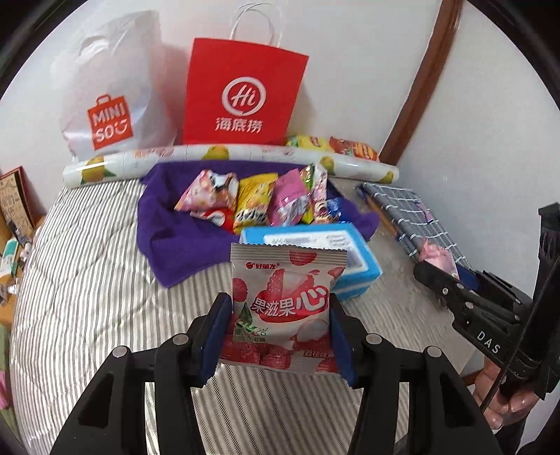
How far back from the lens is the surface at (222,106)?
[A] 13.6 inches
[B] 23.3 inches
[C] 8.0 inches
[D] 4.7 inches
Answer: [A] 13.6 inches
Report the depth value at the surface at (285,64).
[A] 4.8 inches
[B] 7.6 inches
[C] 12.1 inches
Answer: [C] 12.1 inches
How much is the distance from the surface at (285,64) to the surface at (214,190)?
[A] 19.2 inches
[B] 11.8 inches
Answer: [B] 11.8 inches
